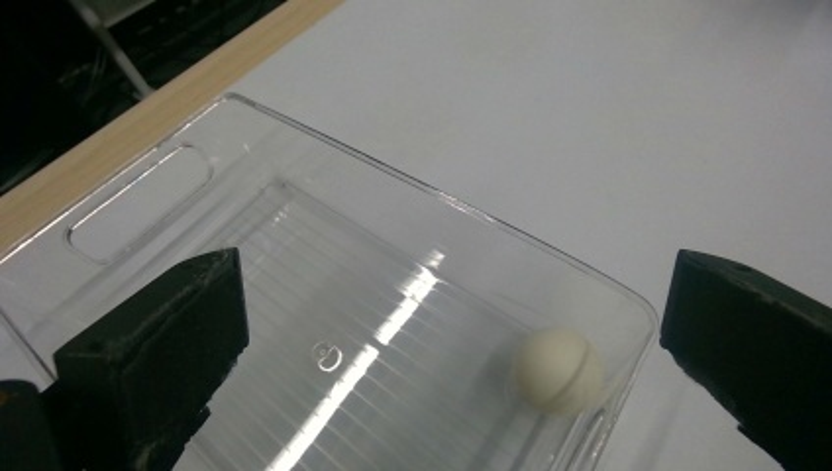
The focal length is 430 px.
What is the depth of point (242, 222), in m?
0.300
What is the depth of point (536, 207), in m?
0.284
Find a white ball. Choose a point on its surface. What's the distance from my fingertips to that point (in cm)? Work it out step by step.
Where the fingertips would meet: pixel (452, 264), depth ≈ 11.4 cm
White ball: pixel (558, 367), depth ≈ 18.2 cm
Forward = object depth - fingertip depth = 18.2 - 11.4 = 6.8 cm
Right of the fingertips ≈ 5.1 cm
Down from the fingertips ≈ 4.9 cm
Total distance = √(forward² + right² + down²) = √(6.8² + 5.1² + 4.9²) = 9.8 cm
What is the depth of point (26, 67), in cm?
104.6
